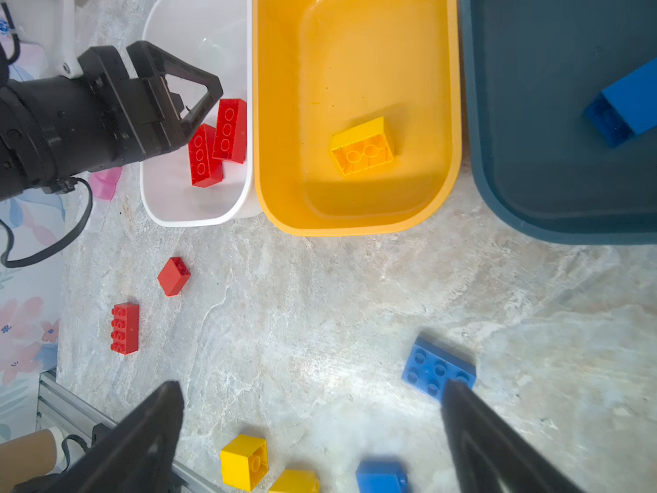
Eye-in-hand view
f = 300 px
Operator: If arms enter from the left and right edges of the photo and the nearer arm always does the grasp, should the left arm take the teal container seen at <597, 234>?
Robot: no
Operator: To set a sponge in the opposite half of the image from the blue lego seen at <652, 95>, should the robot put it in the right or left half?
Robot: left
